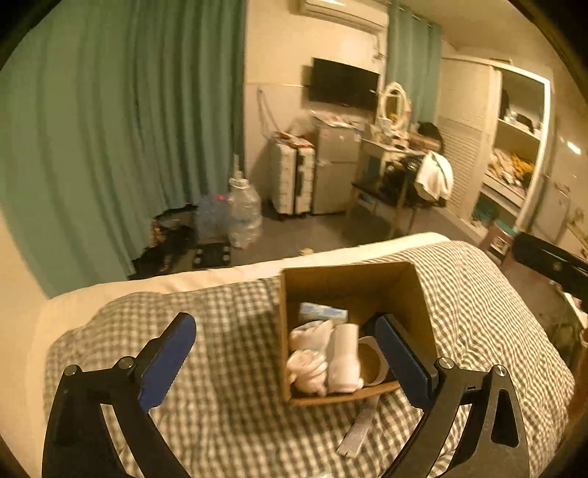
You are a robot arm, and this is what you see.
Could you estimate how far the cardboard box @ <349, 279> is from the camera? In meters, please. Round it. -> 0.36 m.
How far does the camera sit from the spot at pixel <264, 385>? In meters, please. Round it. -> 0.31 m.
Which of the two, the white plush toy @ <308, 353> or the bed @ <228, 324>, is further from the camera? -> The bed.
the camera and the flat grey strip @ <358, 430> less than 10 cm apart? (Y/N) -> N.
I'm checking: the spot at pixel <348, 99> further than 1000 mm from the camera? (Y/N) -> Y.
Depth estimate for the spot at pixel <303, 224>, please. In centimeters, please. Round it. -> 194 cm.
